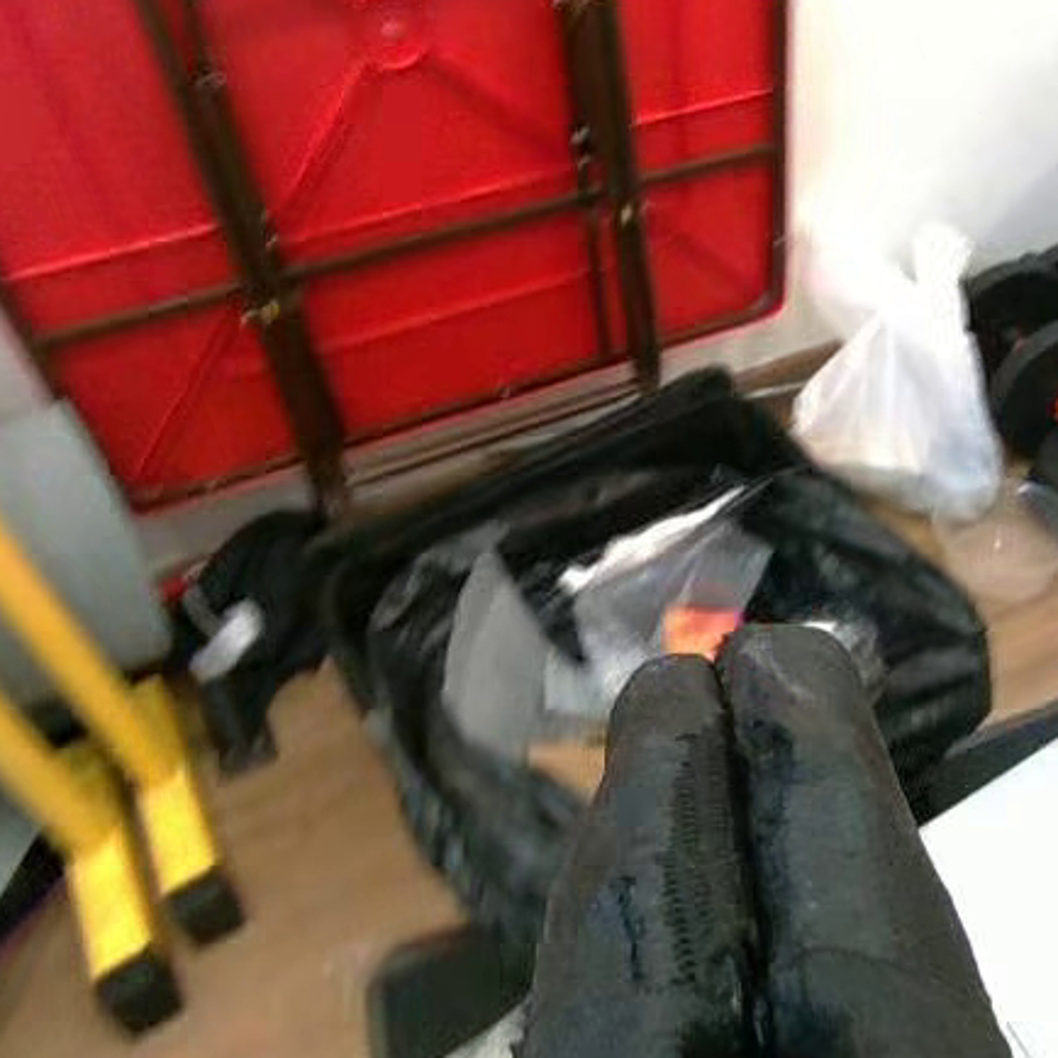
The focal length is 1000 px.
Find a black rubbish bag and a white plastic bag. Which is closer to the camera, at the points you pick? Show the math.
Black rubbish bag: pixel (491, 820), depth ≈ 69.6 cm
White plastic bag: pixel (891, 415), depth ≈ 124.4 cm
Compare the depths: 69.6 < 124.4
Closer: black rubbish bag
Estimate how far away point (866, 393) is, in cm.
124.9
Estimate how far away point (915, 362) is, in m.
1.214
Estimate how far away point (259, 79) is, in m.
0.898
